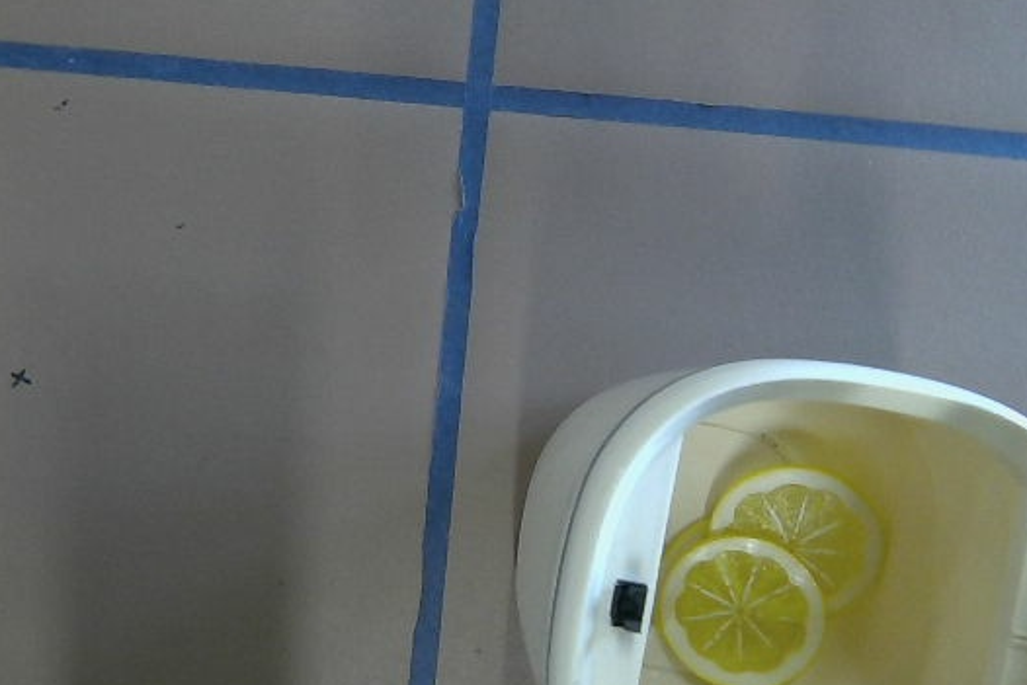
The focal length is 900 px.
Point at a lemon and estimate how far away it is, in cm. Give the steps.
Location: (739, 602)
Edge pixels: (707, 681), (775, 545)
Size in the image = sqrt((775 - 707)^2 + (681 - 545)^2) = 152 px
Physical size: about 5.8 cm
Distance = focal length * physical size / size in the image = 900 * 5.8 / 152 = 34.3 cm
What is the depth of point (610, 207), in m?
0.35
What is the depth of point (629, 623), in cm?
21.9
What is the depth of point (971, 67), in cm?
35.2
